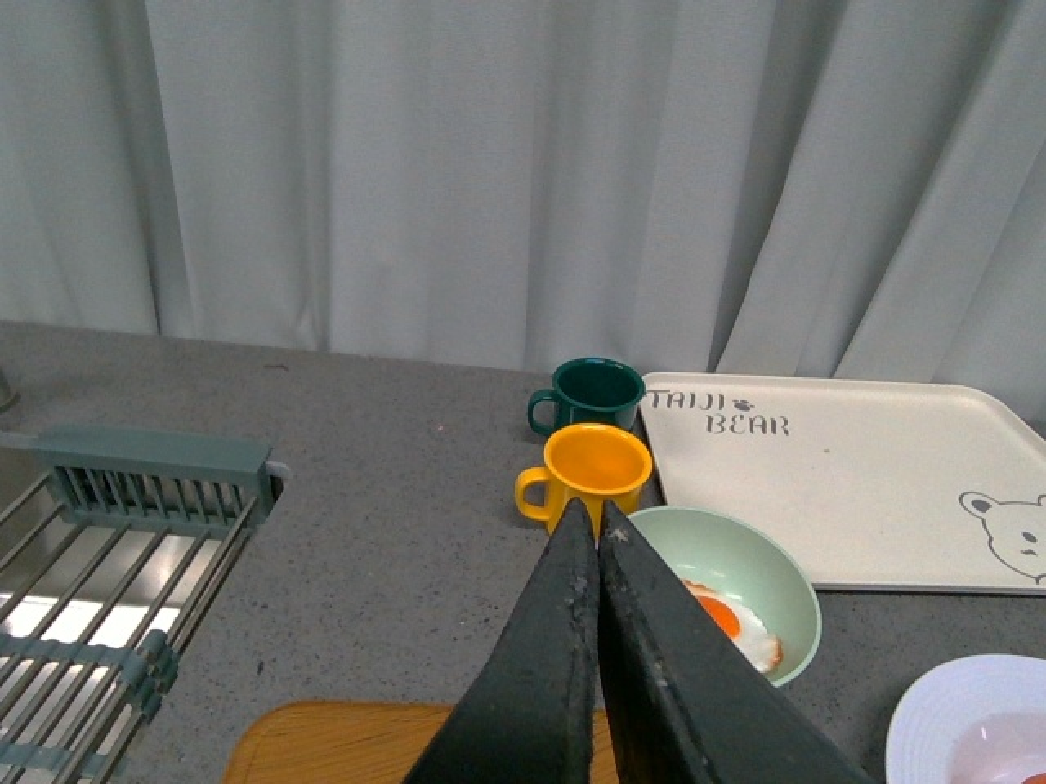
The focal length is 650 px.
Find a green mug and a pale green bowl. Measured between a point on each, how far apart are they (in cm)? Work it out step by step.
Green mug: pixel (594, 387), depth ≈ 56.8 cm
Pale green bowl: pixel (710, 547), depth ≈ 43.4 cm
Gap in the image plane ≈ 12.6 cm
Depth gap = 56.8 - 43.4 = 13.4 cm
Straight-line distance = sqrt(gap in the image plane^2 + depth gap^2) = sqrt(12.6^2 + 13.4^2) = 18.4 cm
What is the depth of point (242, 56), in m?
0.537
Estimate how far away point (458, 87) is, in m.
0.536
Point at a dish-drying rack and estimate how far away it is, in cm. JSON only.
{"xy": [128, 531], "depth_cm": 53.4}
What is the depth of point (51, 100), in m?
0.570
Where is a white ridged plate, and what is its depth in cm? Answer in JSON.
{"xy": [968, 726], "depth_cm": 34.9}
